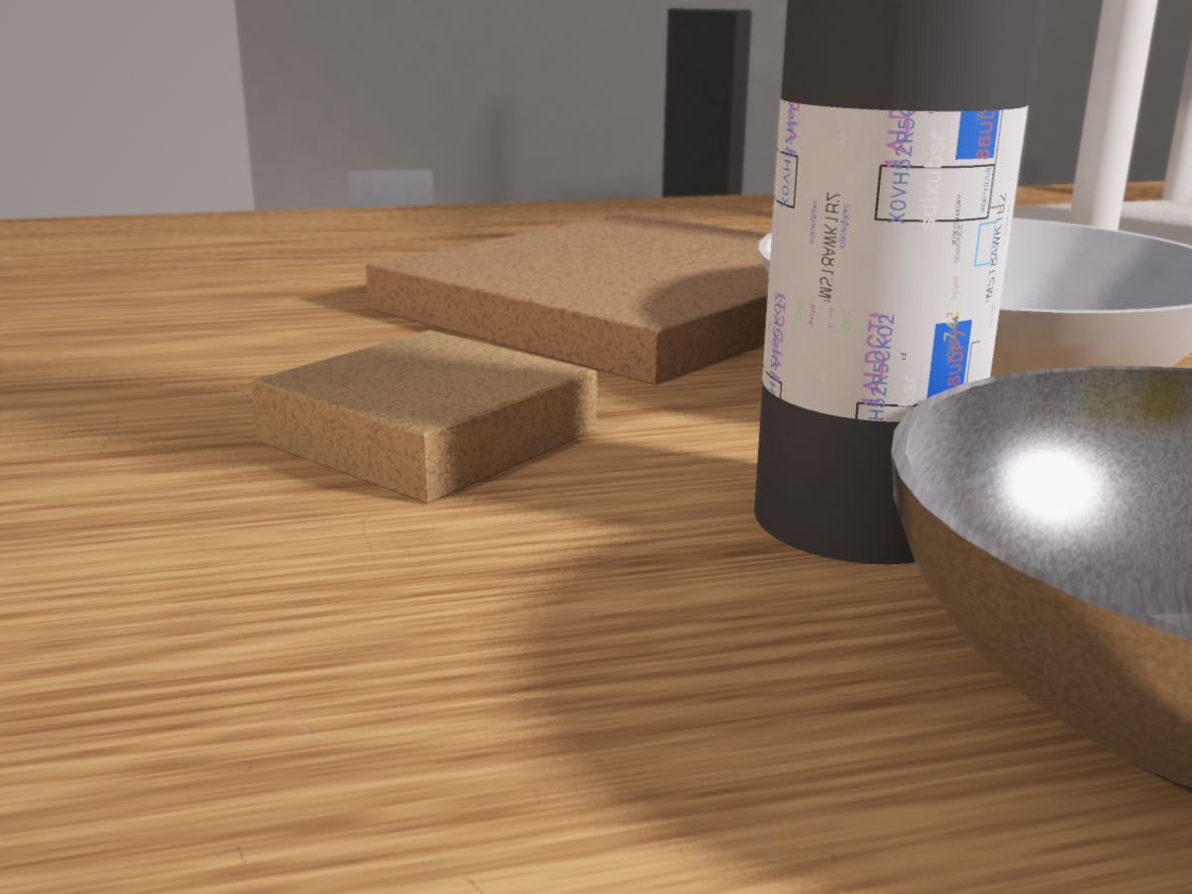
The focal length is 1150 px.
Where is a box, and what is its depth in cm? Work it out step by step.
Position in the image: (425, 411)
Edge pixels: (293, 454), (593, 370)
Span in pixels = sqrt((593 - 293)^2 + (454 - 370)^2) = 312 px
Actual span ≈ 10.1 cm
Distance from the camera = focal length * actual span / span in pixels = 1150 * 10.1 / 312 = 37.2 cm
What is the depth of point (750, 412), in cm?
41.5
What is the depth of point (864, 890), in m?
0.191
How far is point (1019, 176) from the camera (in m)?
3.509
